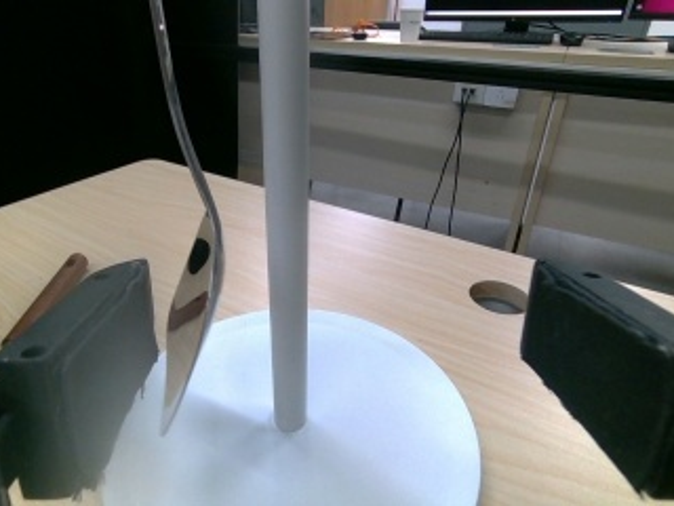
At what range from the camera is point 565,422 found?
0.928 ft

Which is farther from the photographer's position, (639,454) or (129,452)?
(129,452)

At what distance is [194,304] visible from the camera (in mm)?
208

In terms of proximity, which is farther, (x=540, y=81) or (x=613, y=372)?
(x=540, y=81)

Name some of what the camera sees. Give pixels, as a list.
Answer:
- spoon (192, 306)

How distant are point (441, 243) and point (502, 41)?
1252 millimetres

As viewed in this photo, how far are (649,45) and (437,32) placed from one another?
611 millimetres

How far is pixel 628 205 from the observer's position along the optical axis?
1.32 metres

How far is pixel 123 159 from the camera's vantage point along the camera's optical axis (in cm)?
155.6

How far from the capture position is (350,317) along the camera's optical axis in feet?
1.14

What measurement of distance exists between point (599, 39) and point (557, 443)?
1.61 metres

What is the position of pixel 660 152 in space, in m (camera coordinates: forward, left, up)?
(1.241, -0.825, 0.257)

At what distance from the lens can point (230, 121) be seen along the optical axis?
139.0 centimetres

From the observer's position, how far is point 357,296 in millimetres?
392

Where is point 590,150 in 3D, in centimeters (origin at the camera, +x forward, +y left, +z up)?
(130.7, -68.9, 27.9)

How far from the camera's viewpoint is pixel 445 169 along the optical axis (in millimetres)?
1492

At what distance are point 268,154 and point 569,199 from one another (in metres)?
1.40

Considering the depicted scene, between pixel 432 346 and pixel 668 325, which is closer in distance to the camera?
pixel 668 325
